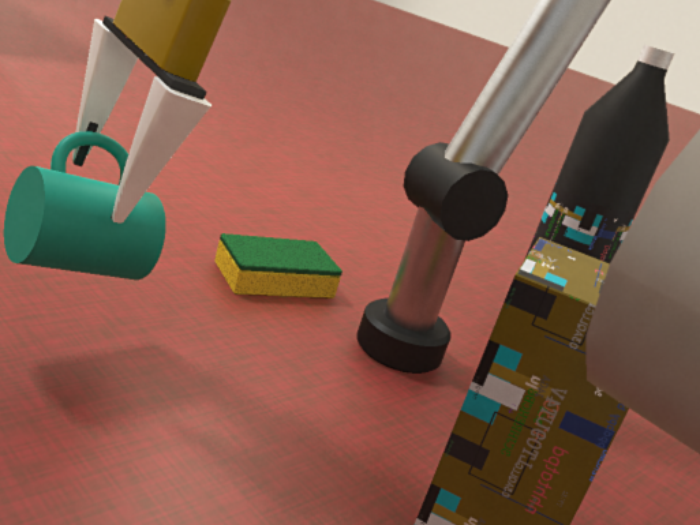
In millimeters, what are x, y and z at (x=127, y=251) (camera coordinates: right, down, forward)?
(-153, -8, 511)

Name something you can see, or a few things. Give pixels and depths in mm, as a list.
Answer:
- mug (81, 218): 484 mm
- bottle (610, 162): 746 mm
- box (517, 441): 373 mm
- sponge (277, 266): 710 mm

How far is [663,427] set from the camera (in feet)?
0.710

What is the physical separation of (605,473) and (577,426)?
27.5 cm

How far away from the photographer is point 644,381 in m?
0.208

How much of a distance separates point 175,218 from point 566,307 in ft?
1.874

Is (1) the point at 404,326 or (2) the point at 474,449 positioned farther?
(1) the point at 404,326

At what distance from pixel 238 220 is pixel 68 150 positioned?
1.221 ft

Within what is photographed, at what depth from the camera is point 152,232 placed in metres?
0.520

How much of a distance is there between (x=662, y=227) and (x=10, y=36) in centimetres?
148.6

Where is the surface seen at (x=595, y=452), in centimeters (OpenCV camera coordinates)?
(11.7, 9.1, 35.9)

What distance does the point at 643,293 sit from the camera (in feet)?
0.651

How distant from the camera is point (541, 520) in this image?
0.379 metres

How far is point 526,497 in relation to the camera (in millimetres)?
379

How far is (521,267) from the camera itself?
361mm

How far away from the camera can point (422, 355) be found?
0.651 metres

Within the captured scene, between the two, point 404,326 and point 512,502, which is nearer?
point 512,502

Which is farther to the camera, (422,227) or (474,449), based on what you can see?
(422,227)
